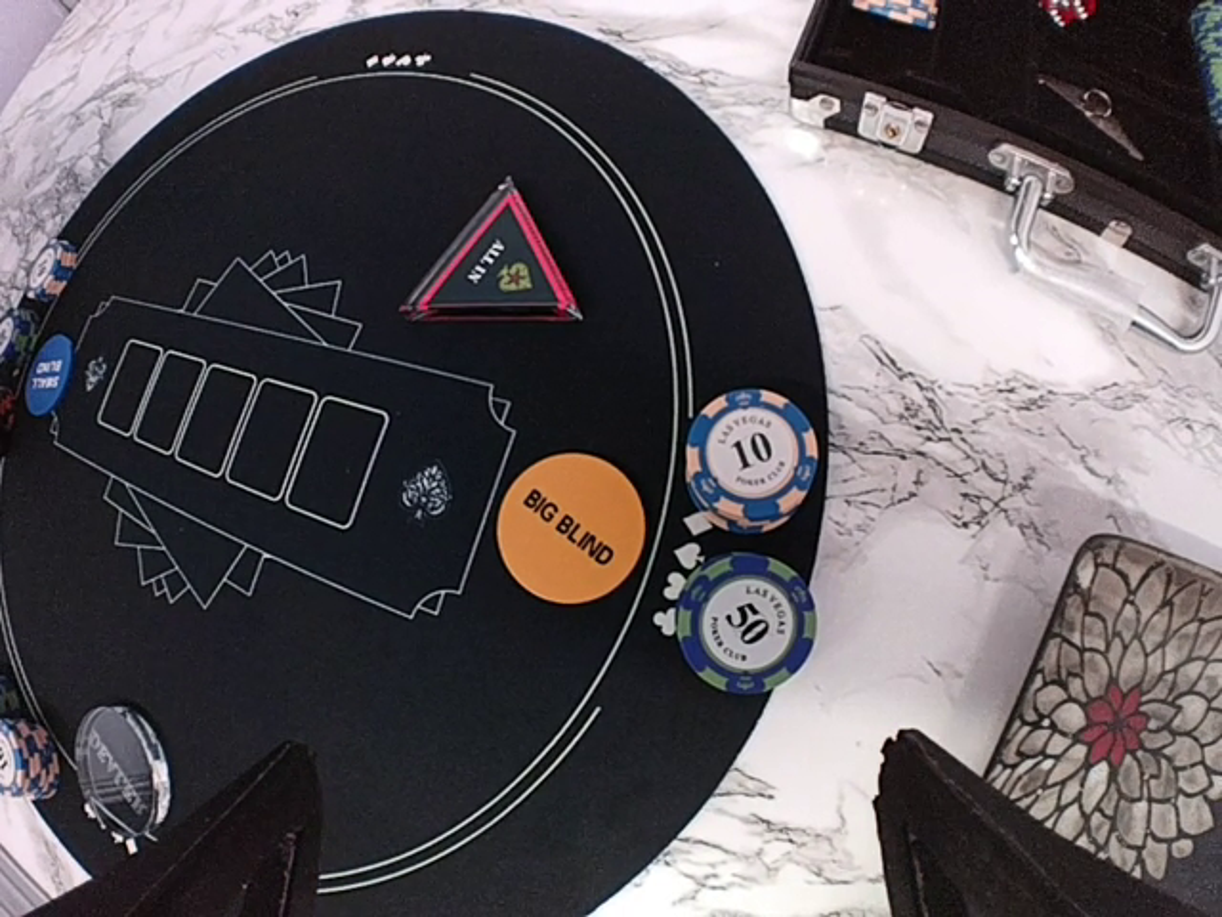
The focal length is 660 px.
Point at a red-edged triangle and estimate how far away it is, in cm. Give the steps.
Pixel: (499, 272)
Opposite edges: (410, 318), (547, 247)
Span in pixels = √((547 - 410)² + (318 - 247)²) = 154 px
Physical span ≈ 5.9 cm
Depth = focal length · physical span / span in pixels = 660 · 5.9 / 154 = 25.3 cm
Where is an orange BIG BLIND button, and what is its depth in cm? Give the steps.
Pixel: (569, 526)
Opposite edges: (570, 453), (570, 602)
Span in pixels = 602 - 453 = 149 px
Physical span ≈ 4.9 cm
Depth = focal length · physical span / span in pixels = 660 · 4.9 / 149 = 21.7 cm
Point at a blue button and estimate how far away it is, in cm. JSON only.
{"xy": [52, 363], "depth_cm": 28.5}
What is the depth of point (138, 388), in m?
0.268
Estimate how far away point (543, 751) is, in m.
0.198
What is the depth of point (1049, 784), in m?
0.158
